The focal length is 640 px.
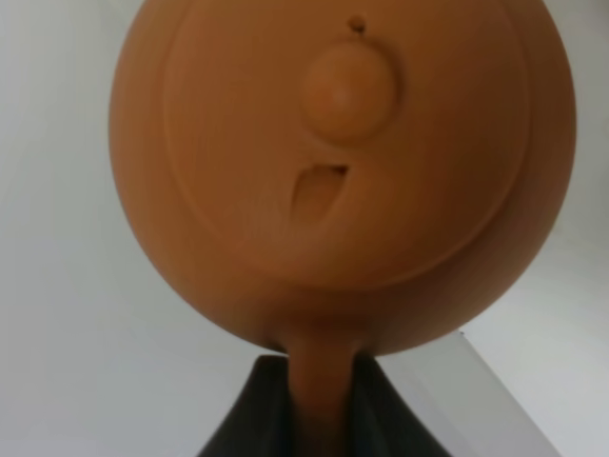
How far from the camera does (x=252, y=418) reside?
0.10m

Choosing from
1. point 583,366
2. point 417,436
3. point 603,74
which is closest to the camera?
point 417,436

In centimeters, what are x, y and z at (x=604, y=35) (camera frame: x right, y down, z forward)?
(8.8, -5.7, 19.0)

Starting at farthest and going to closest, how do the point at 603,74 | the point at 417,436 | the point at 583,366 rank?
the point at 583,366, the point at 603,74, the point at 417,436

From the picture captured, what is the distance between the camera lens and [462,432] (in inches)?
13.43

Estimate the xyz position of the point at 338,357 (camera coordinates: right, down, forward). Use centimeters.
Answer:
(0.6, 2.1, 10.4)

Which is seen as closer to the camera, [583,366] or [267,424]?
[267,424]

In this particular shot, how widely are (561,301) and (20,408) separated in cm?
27.5

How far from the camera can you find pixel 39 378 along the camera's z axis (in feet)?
1.11

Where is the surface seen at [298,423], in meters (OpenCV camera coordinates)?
(-0.001, 0.031, 0.103)

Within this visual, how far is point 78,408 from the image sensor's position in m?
0.34

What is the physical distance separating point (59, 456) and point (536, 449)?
25.0cm

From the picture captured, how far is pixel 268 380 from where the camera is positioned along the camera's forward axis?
108 mm

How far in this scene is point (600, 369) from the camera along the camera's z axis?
0.884 feet

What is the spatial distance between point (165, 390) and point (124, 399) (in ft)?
0.07

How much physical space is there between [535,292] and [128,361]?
206mm

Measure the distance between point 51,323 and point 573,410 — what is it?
260mm

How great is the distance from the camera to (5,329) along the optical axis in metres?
0.34

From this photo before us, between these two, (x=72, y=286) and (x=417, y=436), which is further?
(x=72, y=286)

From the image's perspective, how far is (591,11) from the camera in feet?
0.62

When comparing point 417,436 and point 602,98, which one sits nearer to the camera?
point 417,436

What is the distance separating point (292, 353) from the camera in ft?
0.34
